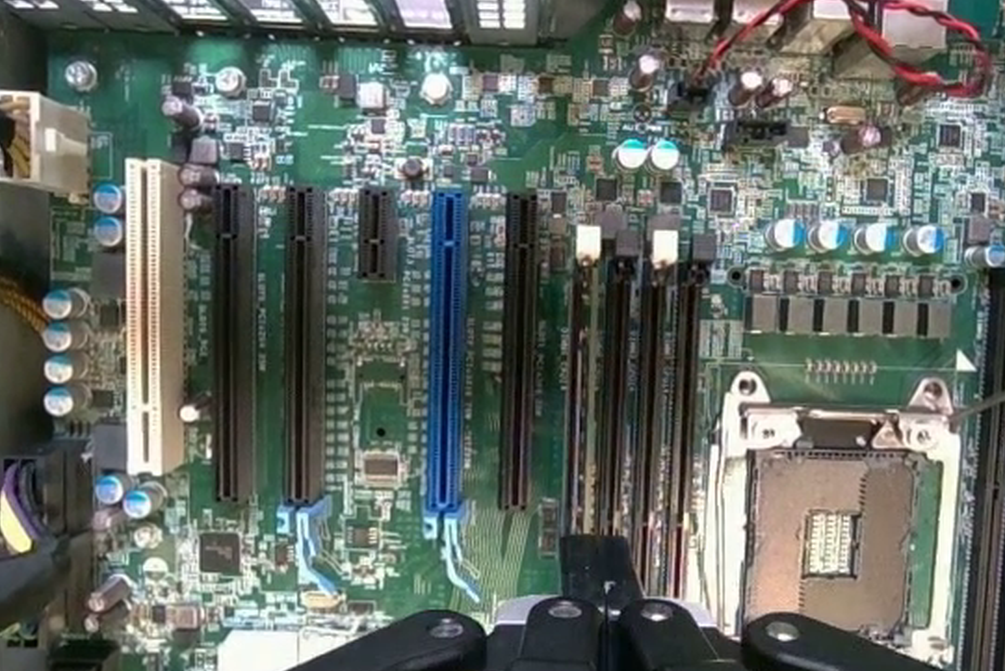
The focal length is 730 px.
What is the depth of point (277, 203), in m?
0.210
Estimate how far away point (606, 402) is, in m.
0.214
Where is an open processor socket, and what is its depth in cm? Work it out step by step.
Location: (846, 538)
Edge pixels: (701, 513), (957, 521)
Apparent size = √((957 − 701)² + (521 − 513)²) = 256 px
True size ≈ 7.9 cm
Distance from the camera = focal length × true size / apparent size = 730 × 7.9 / 256 = 22.5 cm
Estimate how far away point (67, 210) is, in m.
0.208
